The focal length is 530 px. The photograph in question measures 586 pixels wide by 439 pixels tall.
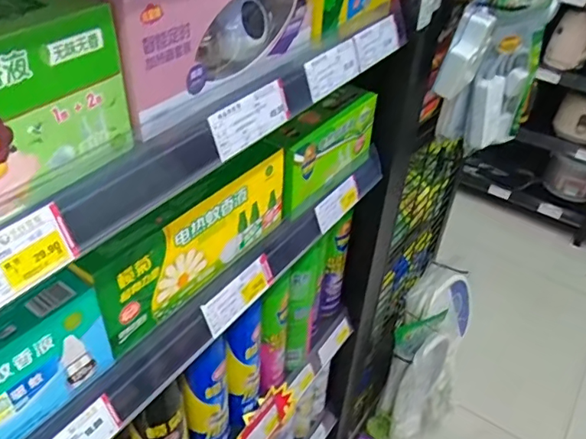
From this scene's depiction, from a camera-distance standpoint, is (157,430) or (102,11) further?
(157,430)

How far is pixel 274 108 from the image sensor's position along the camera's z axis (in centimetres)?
47.0

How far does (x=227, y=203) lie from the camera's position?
0.522 m

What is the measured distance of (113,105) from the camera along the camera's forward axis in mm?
347

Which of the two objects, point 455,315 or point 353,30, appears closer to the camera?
point 353,30

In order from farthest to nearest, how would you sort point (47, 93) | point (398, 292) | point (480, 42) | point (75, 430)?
point (398, 292), point (480, 42), point (75, 430), point (47, 93)

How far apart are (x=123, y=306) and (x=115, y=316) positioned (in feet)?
0.035

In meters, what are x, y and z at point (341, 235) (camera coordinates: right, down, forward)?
(0.080, 0.026, 0.865)

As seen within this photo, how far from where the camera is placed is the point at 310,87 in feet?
1.665

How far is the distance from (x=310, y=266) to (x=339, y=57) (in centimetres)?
31.9

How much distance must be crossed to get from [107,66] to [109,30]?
0.022m

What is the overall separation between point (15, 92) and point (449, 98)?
68.6 cm

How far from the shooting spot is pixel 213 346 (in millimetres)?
635

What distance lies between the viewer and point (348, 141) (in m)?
0.682

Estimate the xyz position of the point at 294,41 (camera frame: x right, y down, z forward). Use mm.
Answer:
(2, -169, 502)

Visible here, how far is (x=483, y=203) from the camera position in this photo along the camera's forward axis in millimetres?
2565

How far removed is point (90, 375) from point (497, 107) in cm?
75.0

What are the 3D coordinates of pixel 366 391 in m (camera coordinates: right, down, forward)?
(0.191, 0.451, 1.379)

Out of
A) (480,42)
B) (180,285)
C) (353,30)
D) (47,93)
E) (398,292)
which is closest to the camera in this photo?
(47,93)

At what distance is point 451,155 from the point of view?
3.513 feet

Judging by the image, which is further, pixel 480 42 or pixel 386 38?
pixel 480 42

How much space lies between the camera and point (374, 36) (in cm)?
58.9

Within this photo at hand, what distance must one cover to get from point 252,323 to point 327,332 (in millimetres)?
317
